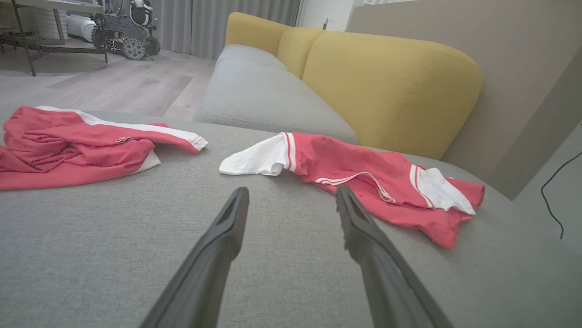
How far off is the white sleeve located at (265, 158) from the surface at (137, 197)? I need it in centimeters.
17.5

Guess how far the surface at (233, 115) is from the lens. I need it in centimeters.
66.2

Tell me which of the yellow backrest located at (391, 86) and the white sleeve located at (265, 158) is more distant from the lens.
yellow backrest

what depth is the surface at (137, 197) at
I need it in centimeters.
25.5

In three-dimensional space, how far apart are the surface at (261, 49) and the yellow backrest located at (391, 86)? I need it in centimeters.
226.3

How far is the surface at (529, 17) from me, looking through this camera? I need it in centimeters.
61.1

